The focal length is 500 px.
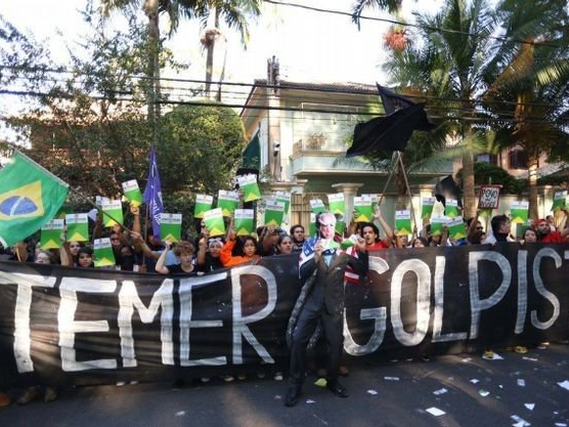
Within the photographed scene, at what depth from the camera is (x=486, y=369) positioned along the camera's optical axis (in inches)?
200

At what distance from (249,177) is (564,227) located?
4992 mm

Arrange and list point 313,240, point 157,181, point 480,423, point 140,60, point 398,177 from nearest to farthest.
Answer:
point 480,423 → point 313,240 → point 157,181 → point 140,60 → point 398,177

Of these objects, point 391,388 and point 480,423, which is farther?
point 391,388

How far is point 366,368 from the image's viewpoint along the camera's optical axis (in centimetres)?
524

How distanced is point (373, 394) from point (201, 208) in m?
3.18

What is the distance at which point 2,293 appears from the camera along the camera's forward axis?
175 inches

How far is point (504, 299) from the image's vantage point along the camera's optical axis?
5701 mm

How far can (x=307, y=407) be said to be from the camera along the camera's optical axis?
13.9 ft

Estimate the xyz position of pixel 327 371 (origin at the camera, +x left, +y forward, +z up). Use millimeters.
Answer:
(-399, 4553, -1445)

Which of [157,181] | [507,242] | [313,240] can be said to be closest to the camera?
[313,240]

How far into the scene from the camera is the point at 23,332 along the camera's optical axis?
14.5ft

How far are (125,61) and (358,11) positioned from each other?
19.8 ft

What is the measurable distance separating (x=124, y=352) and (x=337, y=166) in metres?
15.7

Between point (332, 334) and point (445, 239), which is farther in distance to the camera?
point (445, 239)

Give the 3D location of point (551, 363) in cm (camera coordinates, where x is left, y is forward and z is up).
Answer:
(-286, 527, -160)

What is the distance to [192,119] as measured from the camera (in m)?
12.4

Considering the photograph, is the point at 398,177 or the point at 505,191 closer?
the point at 398,177

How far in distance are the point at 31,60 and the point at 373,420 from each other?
9609 mm

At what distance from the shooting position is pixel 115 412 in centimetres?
420

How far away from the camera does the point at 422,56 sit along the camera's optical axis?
13184mm

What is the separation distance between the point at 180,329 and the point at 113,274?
32.1 inches

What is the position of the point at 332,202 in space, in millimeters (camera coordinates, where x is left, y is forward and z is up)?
(-639, 6653, 151)
